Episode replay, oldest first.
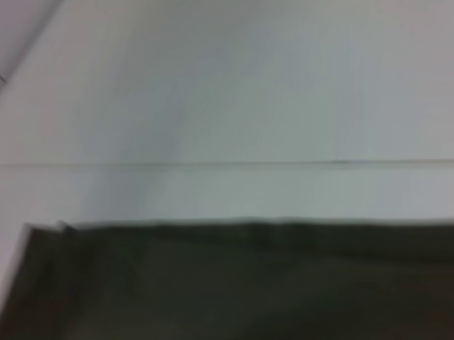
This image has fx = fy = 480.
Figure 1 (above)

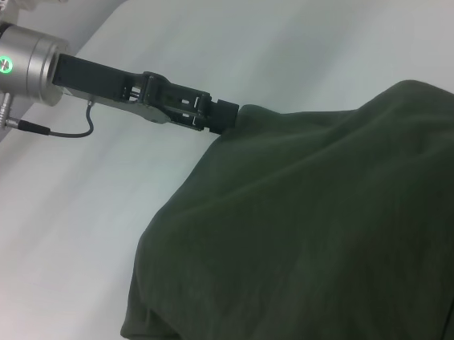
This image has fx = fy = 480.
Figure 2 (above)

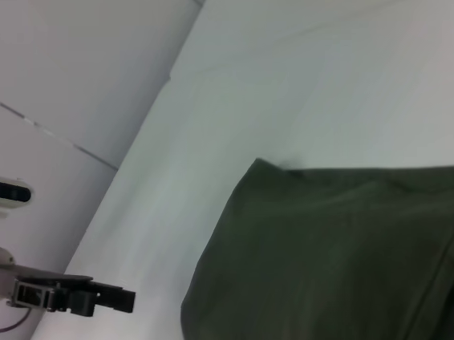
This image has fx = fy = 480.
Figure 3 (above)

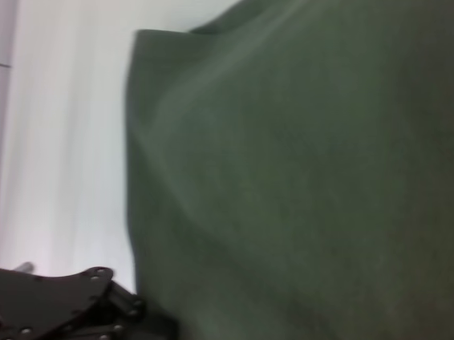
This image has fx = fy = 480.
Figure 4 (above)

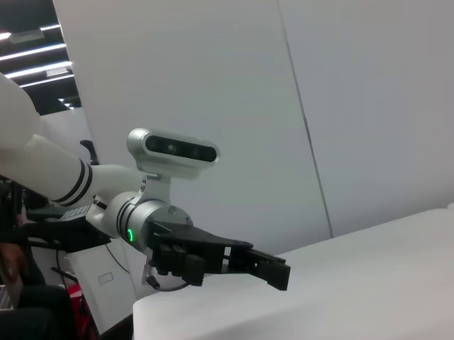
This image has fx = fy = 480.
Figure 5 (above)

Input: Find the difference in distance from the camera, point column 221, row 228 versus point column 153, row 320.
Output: Around 22.8 centimeters.
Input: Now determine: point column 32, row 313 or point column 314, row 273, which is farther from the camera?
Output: Point column 32, row 313.
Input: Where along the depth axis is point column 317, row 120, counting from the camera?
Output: Around 96.9 centimeters.
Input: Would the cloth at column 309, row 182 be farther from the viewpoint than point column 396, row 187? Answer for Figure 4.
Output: Yes.
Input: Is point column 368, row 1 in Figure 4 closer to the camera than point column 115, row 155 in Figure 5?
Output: Yes.
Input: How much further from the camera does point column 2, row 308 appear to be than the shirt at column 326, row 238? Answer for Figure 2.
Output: Around 21.0 centimeters.
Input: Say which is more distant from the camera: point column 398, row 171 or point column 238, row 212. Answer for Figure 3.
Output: Point column 238, row 212.
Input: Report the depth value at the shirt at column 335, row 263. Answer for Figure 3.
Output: Around 38.6 centimeters.
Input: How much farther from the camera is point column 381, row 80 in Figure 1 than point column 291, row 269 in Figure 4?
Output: 23.9 centimeters.
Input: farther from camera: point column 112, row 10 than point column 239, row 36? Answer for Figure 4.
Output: Yes.
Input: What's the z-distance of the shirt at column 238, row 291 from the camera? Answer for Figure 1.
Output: Around 41.6 centimeters.
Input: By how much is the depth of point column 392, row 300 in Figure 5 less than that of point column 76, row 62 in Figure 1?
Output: 27.3 centimeters.
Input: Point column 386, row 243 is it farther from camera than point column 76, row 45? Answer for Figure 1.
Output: No.
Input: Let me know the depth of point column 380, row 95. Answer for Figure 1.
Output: Around 47.3 centimeters.
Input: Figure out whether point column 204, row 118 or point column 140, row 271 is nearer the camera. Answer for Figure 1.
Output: Point column 140, row 271.
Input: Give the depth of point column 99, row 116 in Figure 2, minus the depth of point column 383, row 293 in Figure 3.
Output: 34.8 centimeters.
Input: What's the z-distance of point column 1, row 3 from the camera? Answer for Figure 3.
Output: Around 88.0 centimeters.
